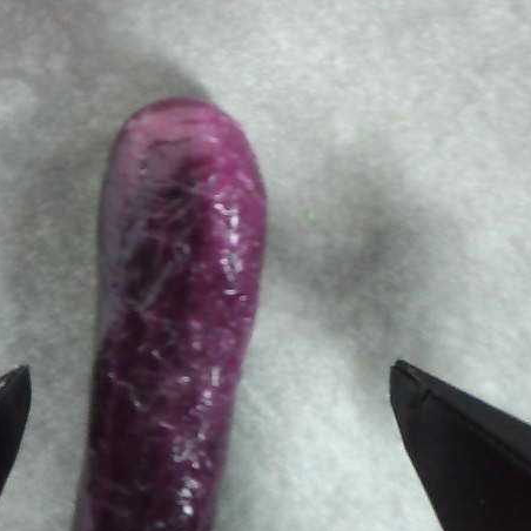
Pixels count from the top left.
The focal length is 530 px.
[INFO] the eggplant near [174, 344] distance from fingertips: 2 centimetres.
